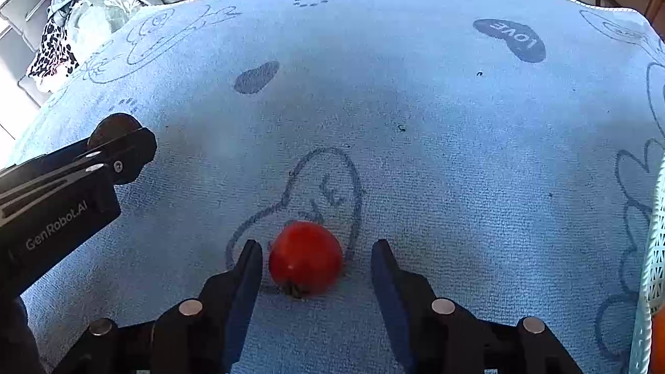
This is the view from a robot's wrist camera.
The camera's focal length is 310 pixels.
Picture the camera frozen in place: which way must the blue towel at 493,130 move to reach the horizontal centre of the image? left
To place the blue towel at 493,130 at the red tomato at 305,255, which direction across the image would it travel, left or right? left
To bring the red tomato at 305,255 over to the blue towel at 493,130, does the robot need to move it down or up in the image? up
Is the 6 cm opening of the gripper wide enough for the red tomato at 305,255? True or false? true
